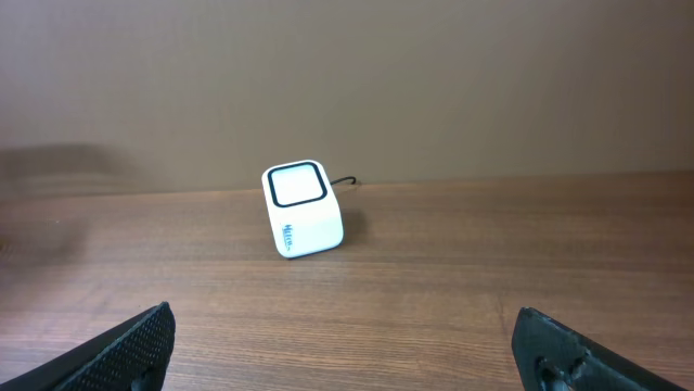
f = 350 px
To grab the white scanner at column 299, row 196, do I steer left or right? Reply in plain English. Left, that's it.
What is the remaining forward travel for the fingers to reach the white scanner at column 299, row 196? Round it. Reply in plain English. Approx. 35 cm.
